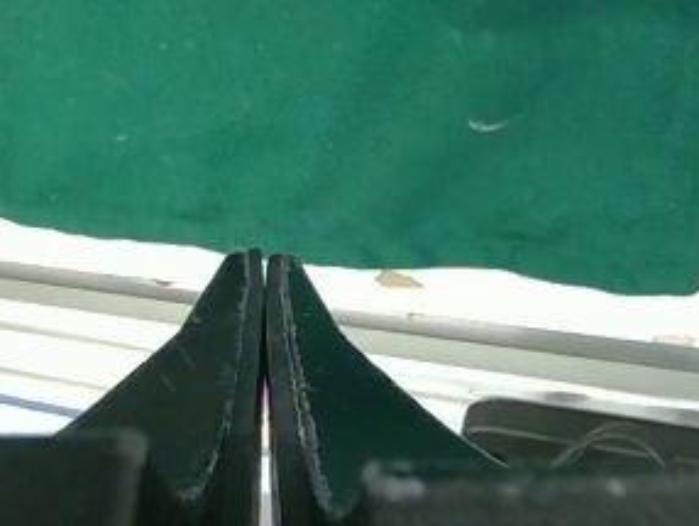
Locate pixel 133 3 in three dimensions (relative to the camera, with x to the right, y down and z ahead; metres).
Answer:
(-0.046, -0.055, 0.196)

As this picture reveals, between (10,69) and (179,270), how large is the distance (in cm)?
7.8

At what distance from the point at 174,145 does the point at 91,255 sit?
0.232ft

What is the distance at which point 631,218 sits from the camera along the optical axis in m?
0.195

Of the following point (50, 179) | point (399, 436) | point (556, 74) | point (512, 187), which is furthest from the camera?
point (50, 179)

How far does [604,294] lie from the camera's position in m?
0.230

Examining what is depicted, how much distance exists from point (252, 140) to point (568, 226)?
7.0 cm

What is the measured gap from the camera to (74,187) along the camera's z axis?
9.60 inches

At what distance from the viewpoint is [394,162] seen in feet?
0.668

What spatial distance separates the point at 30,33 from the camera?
21.0 cm

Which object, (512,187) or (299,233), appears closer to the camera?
(512,187)

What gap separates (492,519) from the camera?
0.033m

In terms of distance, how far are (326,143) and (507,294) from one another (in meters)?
0.064

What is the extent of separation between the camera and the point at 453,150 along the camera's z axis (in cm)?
19.7

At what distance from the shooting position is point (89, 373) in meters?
0.336

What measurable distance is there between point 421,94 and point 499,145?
1.9 cm

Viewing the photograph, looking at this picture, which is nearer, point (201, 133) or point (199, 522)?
point (199, 522)

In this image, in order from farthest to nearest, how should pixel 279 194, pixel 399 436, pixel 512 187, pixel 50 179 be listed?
pixel 50 179 → pixel 279 194 → pixel 512 187 → pixel 399 436

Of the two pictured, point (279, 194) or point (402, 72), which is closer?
point (402, 72)

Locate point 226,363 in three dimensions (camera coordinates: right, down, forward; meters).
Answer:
(-0.012, 0.010, 0.097)

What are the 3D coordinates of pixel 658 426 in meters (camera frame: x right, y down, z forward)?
(0.079, 0.041, 0.261)

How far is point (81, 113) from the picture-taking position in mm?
226
